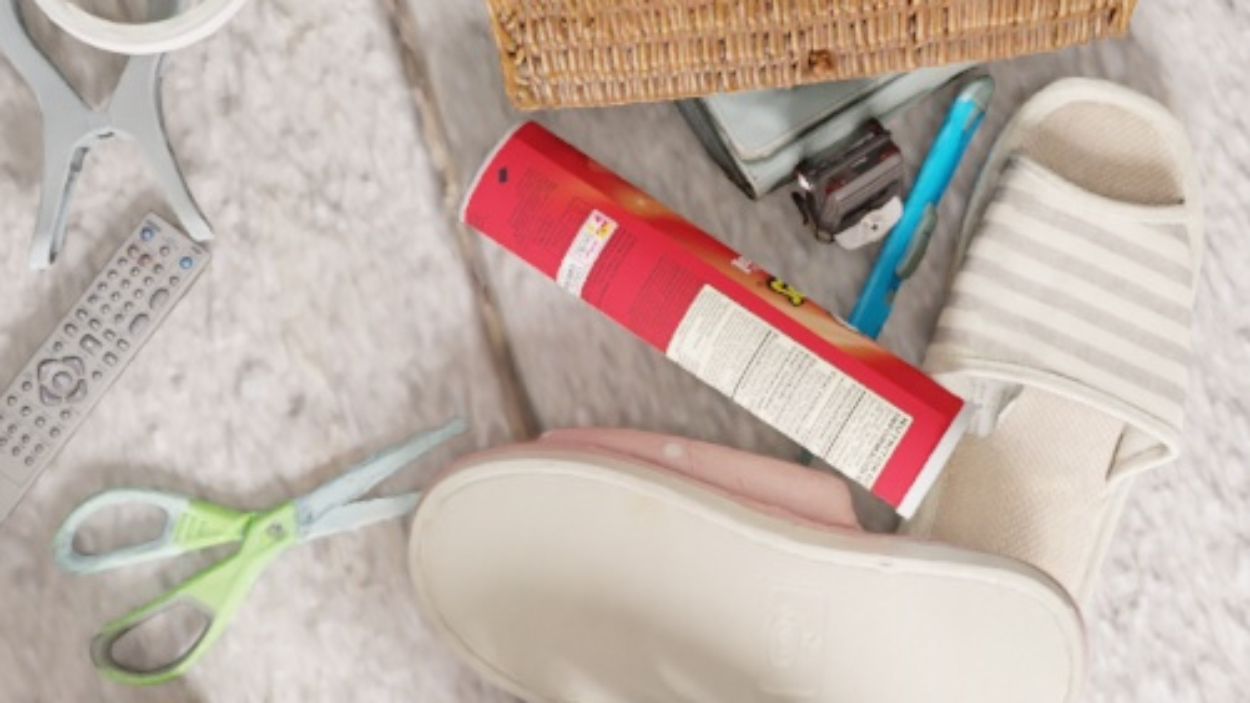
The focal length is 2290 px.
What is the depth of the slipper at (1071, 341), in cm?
94.7
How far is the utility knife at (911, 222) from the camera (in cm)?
95.5
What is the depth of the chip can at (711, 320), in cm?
90.6
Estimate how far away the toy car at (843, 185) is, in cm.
92.0
